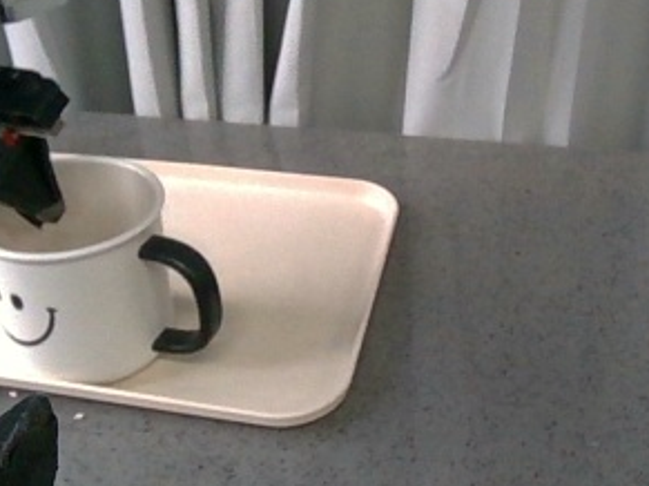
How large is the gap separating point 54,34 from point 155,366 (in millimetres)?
366

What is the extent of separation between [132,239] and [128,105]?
1.212 ft

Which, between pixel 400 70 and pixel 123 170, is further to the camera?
pixel 400 70

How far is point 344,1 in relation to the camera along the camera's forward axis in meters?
0.648

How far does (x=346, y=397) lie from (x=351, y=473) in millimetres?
49

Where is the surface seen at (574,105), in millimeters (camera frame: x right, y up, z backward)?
(182, 100, -640)

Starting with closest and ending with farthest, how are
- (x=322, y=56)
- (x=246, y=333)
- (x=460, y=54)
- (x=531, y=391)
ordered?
1. (x=531, y=391)
2. (x=246, y=333)
3. (x=460, y=54)
4. (x=322, y=56)

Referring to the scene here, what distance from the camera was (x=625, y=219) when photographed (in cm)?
57.9

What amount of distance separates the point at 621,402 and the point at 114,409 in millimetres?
251

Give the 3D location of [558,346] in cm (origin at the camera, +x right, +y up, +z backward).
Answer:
(12.6, -5.6, -47.5)

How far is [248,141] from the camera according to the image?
68.7cm

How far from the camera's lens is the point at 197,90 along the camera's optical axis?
0.705 meters

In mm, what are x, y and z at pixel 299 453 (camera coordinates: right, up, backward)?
(-11, -98, -416)

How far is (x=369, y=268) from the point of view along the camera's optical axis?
53.5 cm

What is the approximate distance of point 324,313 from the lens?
1.644 feet

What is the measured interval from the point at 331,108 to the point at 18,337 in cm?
33.8

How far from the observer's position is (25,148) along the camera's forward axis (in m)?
0.406

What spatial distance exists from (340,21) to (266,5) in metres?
0.056

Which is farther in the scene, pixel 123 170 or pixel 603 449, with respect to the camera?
pixel 123 170

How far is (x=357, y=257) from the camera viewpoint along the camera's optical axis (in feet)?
1.796

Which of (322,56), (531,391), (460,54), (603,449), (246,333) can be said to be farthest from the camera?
(322,56)

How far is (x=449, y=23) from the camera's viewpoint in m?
0.611
